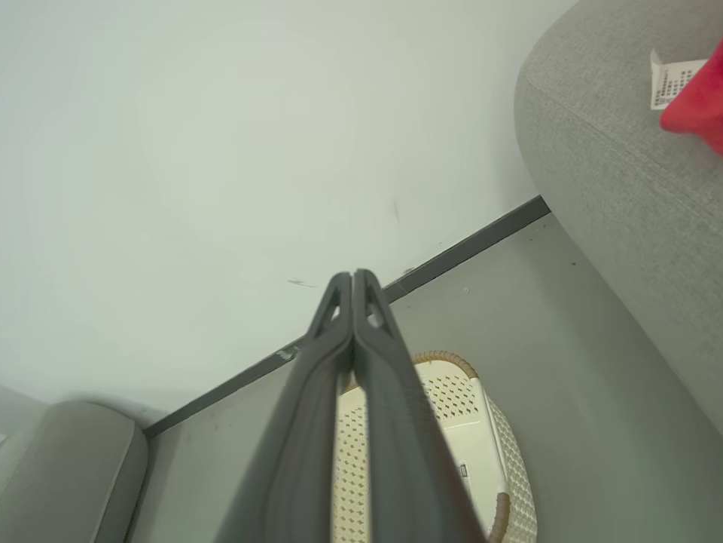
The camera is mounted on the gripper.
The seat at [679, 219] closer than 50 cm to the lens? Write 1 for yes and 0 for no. 1
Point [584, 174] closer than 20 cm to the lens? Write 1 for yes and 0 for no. 0
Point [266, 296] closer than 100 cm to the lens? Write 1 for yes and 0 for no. 1
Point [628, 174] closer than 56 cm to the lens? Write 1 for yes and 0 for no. 1
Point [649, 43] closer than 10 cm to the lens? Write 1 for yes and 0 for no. 0
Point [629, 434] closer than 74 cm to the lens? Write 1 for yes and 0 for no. 1
